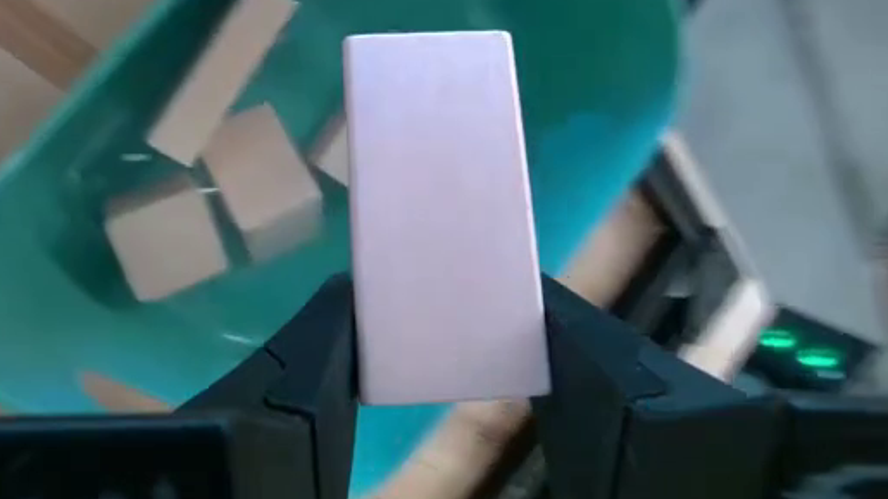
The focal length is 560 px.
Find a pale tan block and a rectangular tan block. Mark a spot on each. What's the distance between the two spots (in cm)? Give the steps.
Pale tan block: pixel (264, 182), depth ≈ 19.4 cm
Rectangular tan block: pixel (330, 159), depth ≈ 21.1 cm
Difference in the image plane ≈ 2.3 cm
Depth difference = 21.1 − 19.4 = 1.7 cm
Straight-line distance = √(difference in the image plane² + depth difference²) = √(2.3² + 1.7²) = 2.9 cm
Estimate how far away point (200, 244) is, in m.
0.188
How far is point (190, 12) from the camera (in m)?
0.183
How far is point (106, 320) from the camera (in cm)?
19.8
